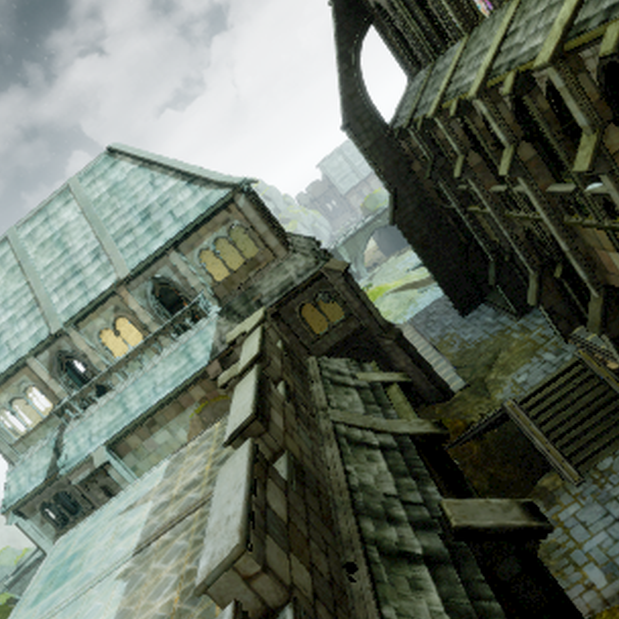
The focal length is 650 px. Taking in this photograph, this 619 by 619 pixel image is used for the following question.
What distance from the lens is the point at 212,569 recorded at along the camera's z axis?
600 centimetres

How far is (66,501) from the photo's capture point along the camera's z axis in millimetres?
37259

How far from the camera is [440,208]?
1594 inches

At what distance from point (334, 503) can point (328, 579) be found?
2.50m

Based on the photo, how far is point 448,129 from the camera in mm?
28282

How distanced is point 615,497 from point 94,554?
699 inches

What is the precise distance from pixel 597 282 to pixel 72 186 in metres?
26.7

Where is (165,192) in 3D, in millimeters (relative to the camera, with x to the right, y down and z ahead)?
(-7320, -5842, 33615)

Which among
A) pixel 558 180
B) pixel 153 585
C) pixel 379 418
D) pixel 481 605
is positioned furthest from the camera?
pixel 558 180

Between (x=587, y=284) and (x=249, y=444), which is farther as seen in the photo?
(x=587, y=284)

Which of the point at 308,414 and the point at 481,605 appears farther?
the point at 308,414

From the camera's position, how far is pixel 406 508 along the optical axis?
406 inches

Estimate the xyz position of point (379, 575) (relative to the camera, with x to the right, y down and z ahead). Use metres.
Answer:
(0.89, 3.40, 8.09)

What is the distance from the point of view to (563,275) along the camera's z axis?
1047 inches

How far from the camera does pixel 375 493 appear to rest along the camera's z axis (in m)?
10.6

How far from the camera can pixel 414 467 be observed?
12.0 metres

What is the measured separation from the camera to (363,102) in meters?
39.3

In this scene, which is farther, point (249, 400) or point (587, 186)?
point (587, 186)

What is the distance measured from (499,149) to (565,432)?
38.5 feet

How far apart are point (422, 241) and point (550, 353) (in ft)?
42.5

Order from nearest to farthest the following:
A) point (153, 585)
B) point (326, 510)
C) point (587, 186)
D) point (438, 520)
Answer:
1. point (326, 510)
2. point (438, 520)
3. point (153, 585)
4. point (587, 186)

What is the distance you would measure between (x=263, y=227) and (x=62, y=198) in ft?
38.4

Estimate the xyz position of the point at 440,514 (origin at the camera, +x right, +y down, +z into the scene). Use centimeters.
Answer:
(210, 331, 1025)
